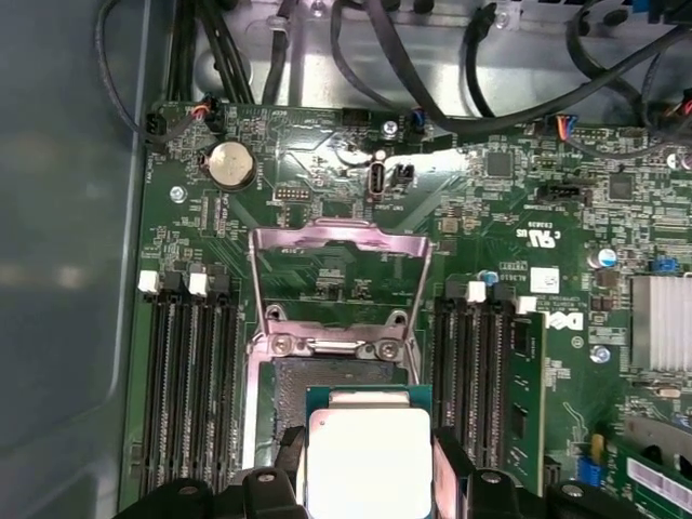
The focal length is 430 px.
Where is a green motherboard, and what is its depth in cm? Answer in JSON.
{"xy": [527, 216], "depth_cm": 19.9}
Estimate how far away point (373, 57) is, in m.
0.22
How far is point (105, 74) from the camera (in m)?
0.16
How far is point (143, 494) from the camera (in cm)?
18.4
